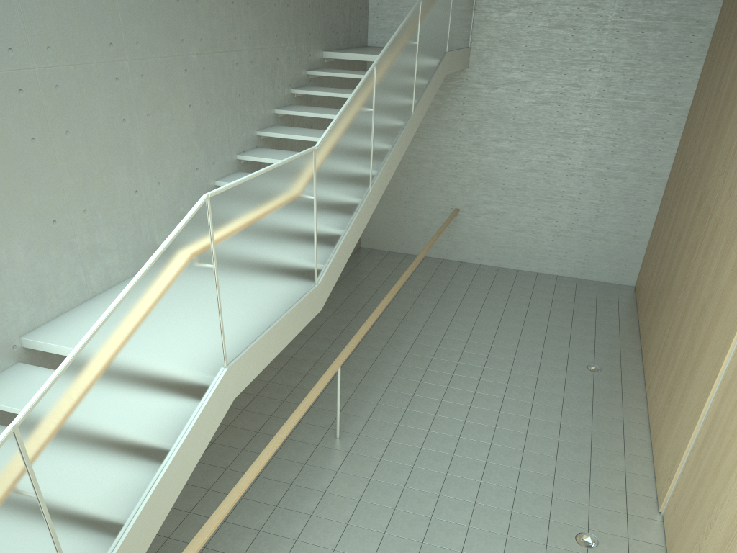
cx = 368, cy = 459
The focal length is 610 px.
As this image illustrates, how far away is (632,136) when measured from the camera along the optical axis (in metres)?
8.82

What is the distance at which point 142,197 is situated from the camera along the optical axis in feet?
16.6

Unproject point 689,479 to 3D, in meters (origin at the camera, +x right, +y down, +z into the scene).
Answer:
(2.53, 0.16, 4.80)

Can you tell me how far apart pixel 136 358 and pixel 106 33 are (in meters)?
2.97

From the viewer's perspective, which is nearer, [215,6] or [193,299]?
[193,299]

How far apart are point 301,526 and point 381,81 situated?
4.01 meters

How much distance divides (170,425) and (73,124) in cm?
247

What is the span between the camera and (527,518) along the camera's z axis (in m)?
5.27

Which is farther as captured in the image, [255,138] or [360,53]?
[360,53]

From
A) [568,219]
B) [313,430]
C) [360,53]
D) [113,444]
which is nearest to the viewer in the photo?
[113,444]

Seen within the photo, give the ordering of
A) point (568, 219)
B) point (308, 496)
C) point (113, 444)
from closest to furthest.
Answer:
point (113, 444)
point (308, 496)
point (568, 219)

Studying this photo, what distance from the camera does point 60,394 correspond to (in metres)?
2.49

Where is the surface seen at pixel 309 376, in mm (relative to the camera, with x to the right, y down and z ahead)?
(-680, -958, 7091)

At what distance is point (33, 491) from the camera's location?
8.07 ft

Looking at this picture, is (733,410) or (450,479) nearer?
(733,410)

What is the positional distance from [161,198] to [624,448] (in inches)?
195

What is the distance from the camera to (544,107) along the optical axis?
8.95 metres

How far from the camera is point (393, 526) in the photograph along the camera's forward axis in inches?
201

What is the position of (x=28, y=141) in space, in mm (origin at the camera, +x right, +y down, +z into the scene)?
(-2162, -2022, 3888)

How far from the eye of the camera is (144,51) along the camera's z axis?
4.71 meters

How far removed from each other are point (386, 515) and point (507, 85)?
7.25m

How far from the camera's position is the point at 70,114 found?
4.16m

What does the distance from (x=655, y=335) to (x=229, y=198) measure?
5.74 metres
